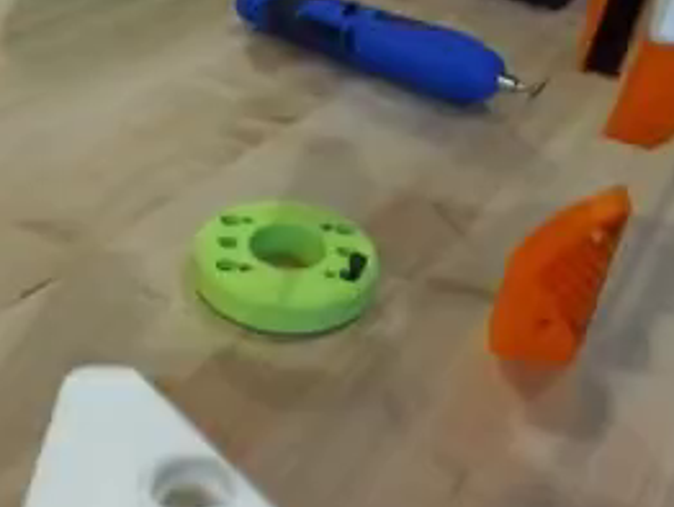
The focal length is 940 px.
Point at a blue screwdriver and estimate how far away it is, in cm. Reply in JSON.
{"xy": [371, 37], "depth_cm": 64.5}
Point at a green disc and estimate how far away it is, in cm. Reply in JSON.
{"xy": [286, 266], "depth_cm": 46.9}
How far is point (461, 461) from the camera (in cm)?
38.1
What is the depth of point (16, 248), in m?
0.462
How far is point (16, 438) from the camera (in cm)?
36.5
